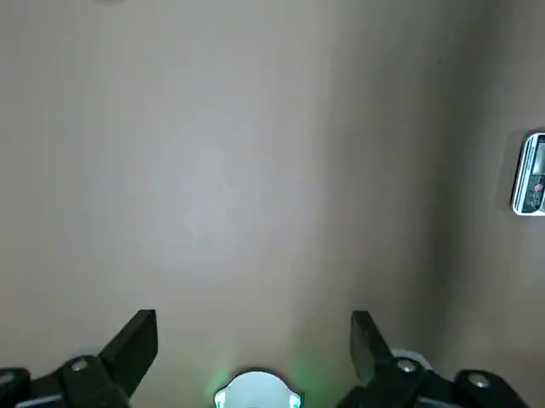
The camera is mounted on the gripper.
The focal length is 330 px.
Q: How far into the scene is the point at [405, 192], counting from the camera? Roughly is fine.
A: Somewhere near 0.62m.
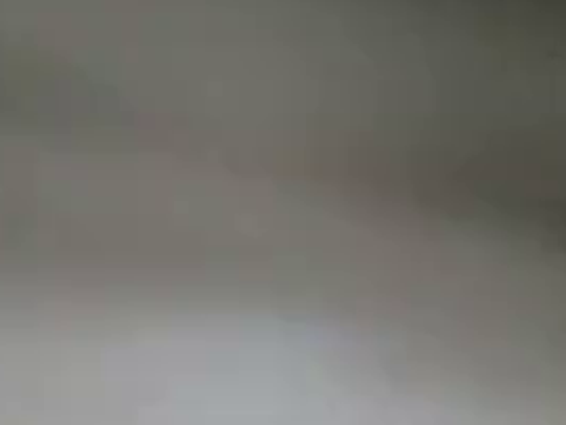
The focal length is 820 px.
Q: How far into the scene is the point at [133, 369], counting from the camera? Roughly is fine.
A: Somewhere near 0.49m.
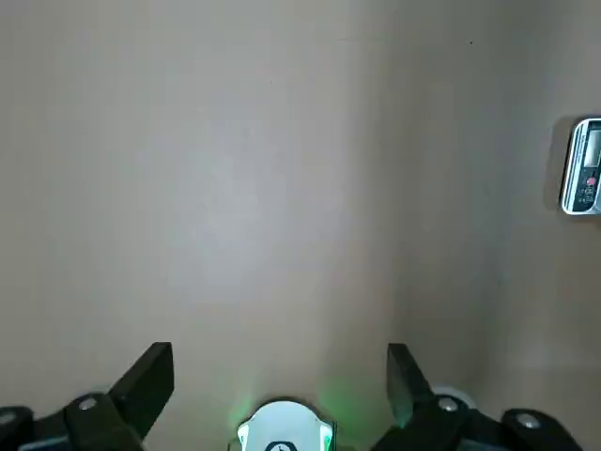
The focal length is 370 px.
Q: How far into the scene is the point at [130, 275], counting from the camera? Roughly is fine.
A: Somewhere near 0.65m.
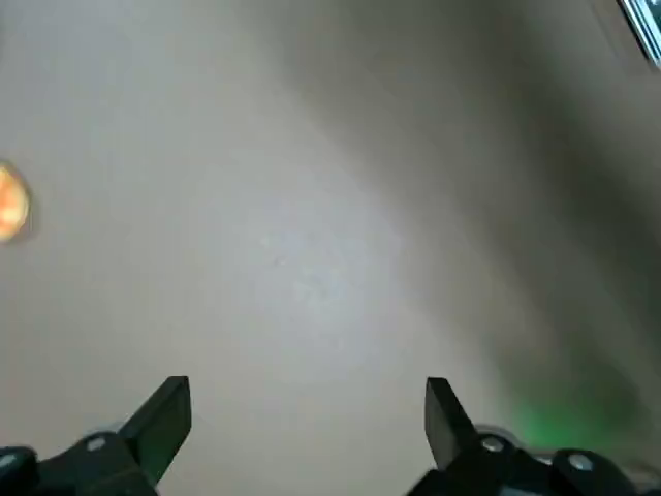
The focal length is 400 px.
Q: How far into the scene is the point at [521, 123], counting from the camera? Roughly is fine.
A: Somewhere near 0.50m.
